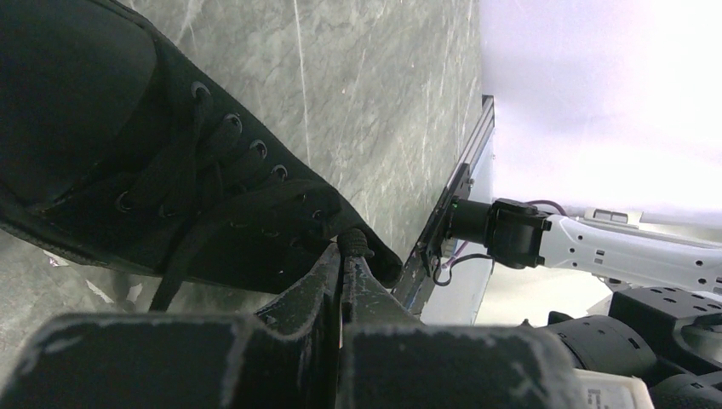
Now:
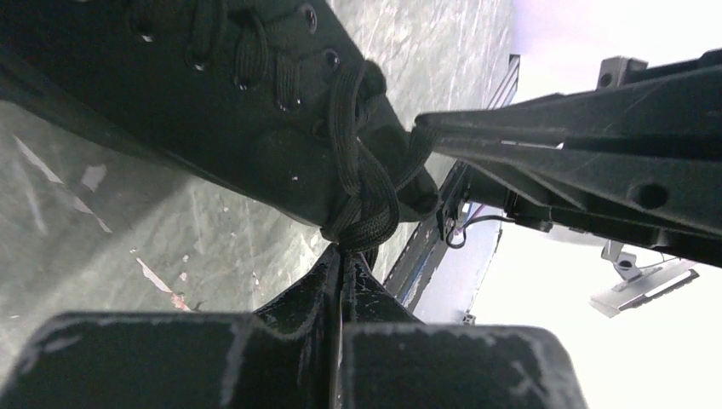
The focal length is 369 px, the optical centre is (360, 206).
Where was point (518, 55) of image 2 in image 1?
[491, 96]
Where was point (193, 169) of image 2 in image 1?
[205, 282]
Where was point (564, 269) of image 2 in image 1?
[559, 286]
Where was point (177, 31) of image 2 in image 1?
[191, 209]
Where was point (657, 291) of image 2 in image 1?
hidden
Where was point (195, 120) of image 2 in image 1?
[205, 254]
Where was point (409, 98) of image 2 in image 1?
[382, 166]
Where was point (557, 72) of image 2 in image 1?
[528, 108]
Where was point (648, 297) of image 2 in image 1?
hidden
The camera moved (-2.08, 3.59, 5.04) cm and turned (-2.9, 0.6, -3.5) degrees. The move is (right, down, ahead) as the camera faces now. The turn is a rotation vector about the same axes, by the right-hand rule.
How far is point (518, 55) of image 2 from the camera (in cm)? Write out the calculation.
In image 1: (491, 96)
Lens distortion: small
Corrected for the turn = (491, 96) rotated by (2.9, -0.6, 3.5) degrees = (496, 84)
Parallax in y = 84 - 55 = 29 px
Pixels from centre = 84 - 206 = -122 px
Depth = (focal length * move down - pixels from centre * move ahead) / parallax = (369 * 3.59 - (-122) * 5.04) / 29 = (1324.71 - (-614.88)) / 29 = 1939.59 / 29 = 66.9 cm
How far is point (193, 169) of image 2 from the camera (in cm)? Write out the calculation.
In image 1: (205, 282)
Lens distortion: small
Corrected for the turn = (205, 282) rotated by (2.9, -0.6, 3.5) degrees = (198, 253)
Parallax in y = 253 - 169 = 84 px
Pixels from centre = 253 - 206 = 47 px
Depth = (focal length * move down - pixels from centre * move ahead) / parallax = (369 * 3.59 - 47 * 5.04) / 84 = (1324.71 - 236.88) / 84 = 1087.83 / 84 = 13.0 cm
